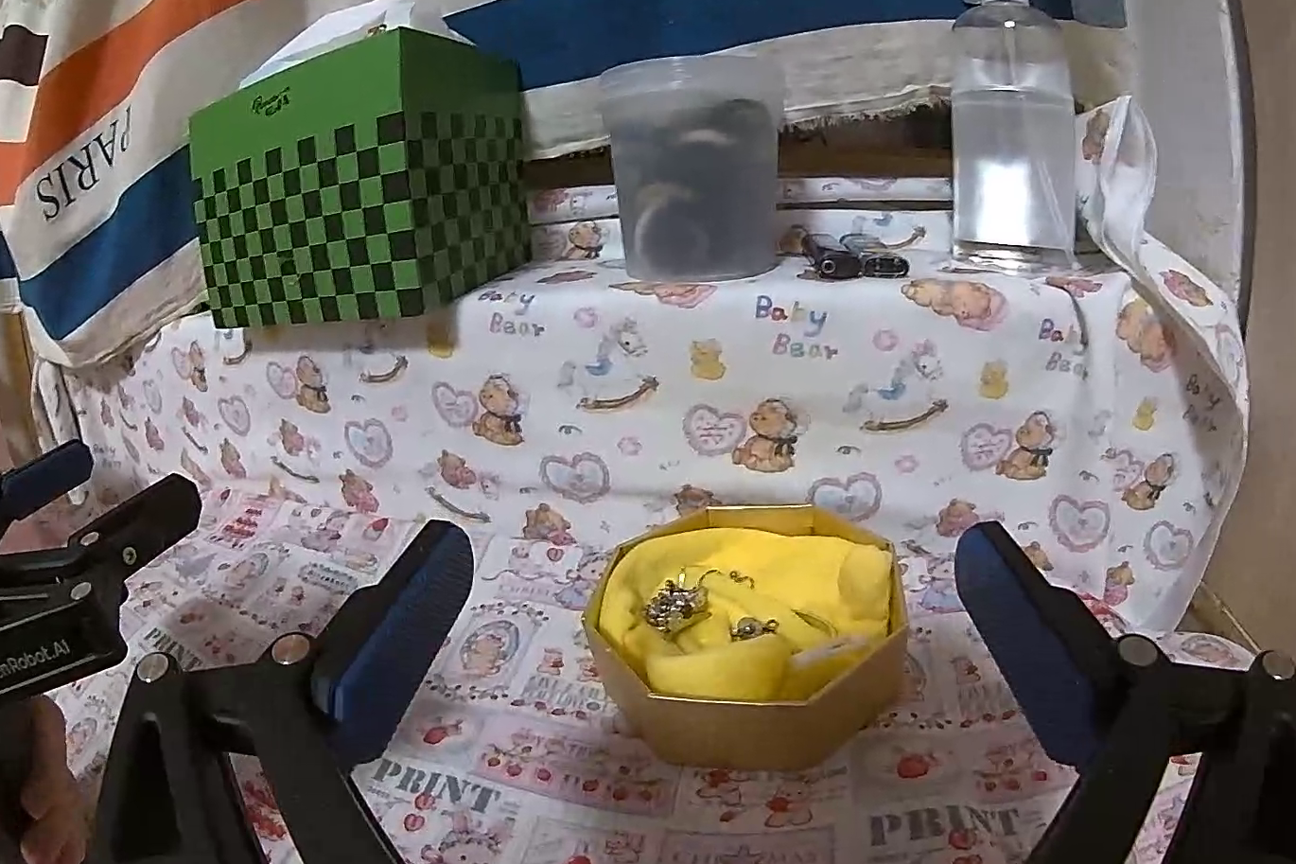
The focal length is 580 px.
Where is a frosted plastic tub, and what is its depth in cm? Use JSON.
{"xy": [692, 169], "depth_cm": 25.7}
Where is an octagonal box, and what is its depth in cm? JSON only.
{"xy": [749, 676], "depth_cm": 16.6}
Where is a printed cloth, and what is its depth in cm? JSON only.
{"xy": [546, 837], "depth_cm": 13.5}
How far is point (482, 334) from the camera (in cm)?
26.5
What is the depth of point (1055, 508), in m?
0.256
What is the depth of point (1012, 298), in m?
0.240
